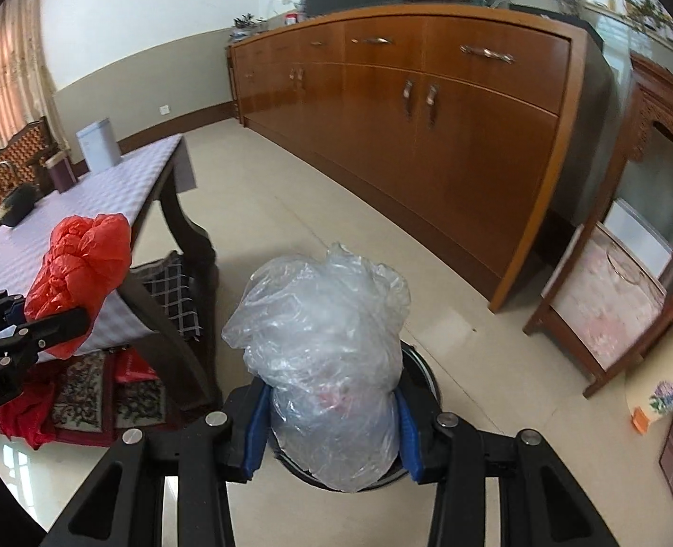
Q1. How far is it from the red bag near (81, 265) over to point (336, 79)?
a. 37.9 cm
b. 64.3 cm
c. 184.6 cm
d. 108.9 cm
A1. d. 108.9 cm

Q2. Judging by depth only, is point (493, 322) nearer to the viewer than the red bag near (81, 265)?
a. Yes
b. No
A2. b. No

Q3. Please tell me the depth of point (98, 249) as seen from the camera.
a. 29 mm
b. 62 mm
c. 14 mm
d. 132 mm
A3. d. 132 mm

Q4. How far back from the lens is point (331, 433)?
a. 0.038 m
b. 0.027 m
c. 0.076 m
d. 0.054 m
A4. c. 0.076 m

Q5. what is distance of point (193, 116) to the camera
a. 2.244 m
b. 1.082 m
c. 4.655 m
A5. a. 2.244 m

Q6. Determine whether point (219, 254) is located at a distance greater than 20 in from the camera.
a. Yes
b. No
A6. a. Yes

